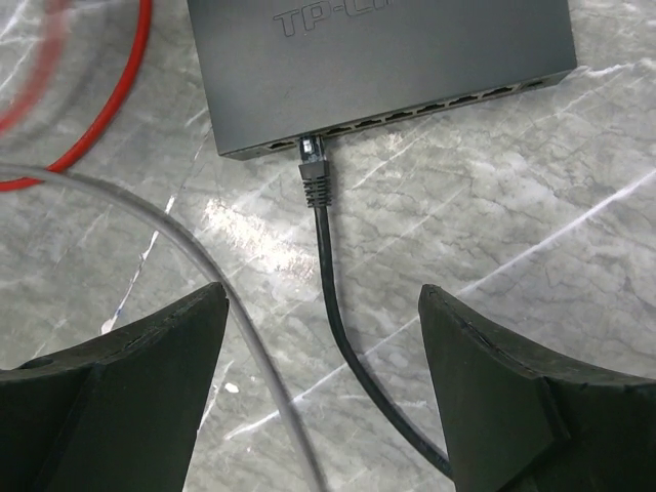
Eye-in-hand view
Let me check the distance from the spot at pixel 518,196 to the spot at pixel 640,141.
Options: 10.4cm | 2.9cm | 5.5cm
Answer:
5.5cm
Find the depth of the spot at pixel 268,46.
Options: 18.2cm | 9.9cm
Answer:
18.2cm
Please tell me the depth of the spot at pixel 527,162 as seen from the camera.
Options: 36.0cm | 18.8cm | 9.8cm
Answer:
18.8cm
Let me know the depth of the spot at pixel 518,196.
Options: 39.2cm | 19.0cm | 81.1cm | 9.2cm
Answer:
19.0cm
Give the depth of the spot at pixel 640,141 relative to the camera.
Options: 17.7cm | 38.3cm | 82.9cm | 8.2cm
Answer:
17.7cm
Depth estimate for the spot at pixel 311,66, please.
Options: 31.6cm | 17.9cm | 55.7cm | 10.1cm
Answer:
17.9cm
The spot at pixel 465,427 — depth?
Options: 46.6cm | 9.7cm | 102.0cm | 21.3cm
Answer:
9.7cm
